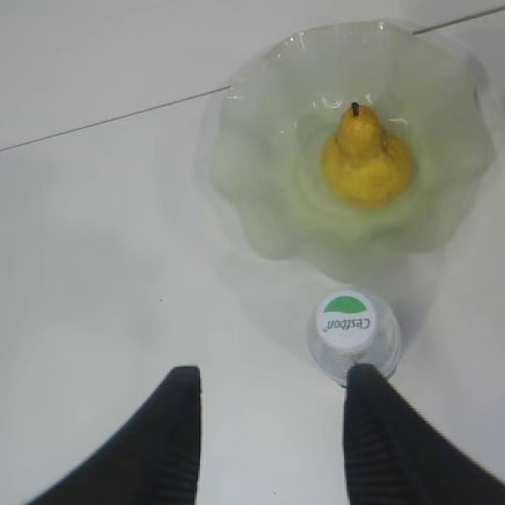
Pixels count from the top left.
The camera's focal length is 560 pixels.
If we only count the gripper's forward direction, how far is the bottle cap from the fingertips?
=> 15.9 cm.
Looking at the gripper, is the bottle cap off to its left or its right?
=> Right.
